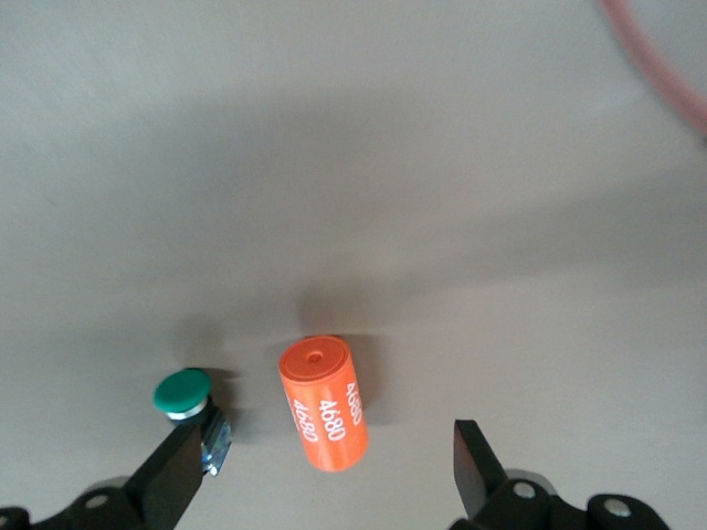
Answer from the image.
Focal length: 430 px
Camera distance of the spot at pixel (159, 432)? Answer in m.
0.356 m
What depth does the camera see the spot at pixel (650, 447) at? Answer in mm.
309 mm
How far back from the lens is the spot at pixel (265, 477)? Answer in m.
0.371 m
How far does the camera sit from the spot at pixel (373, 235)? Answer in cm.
25.1 cm
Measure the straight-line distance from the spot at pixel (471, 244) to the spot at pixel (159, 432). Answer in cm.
29.7 cm
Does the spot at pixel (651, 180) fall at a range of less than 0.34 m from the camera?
yep
